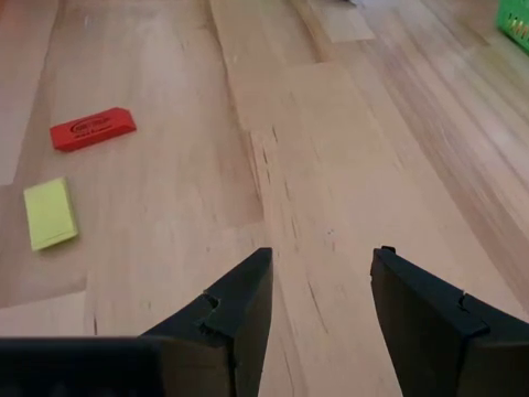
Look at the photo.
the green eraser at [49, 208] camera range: 192mm
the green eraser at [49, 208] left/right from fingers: 142mm left
